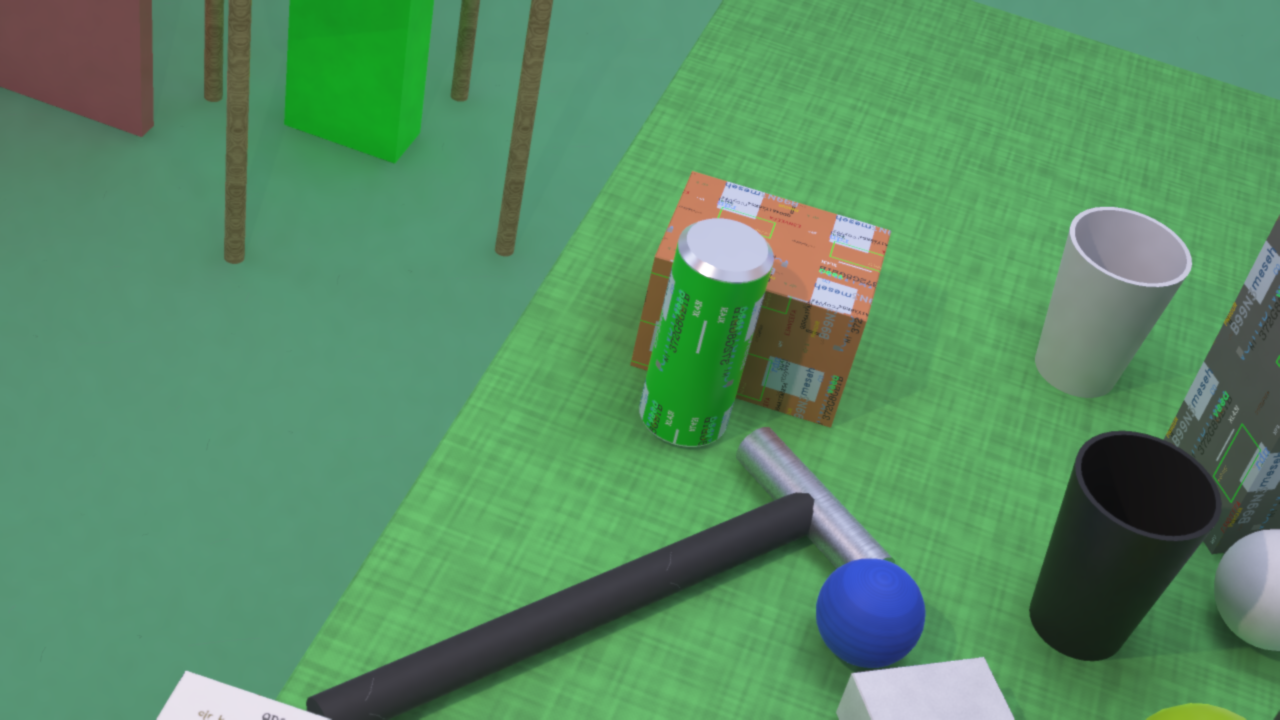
Depth to the ball at [870, 613], please.
(A) 0.909 meters
(B) 1.428 meters
Answer: A
From where this photo was taken, how far away is the hammer at [617, 589]?
(A) 1.422 meters
(B) 0.925 meters
Answer: B
depth from camera for the point at [1145, 275]
(A) 2.120 meters
(B) 1.129 meters
Answer: B
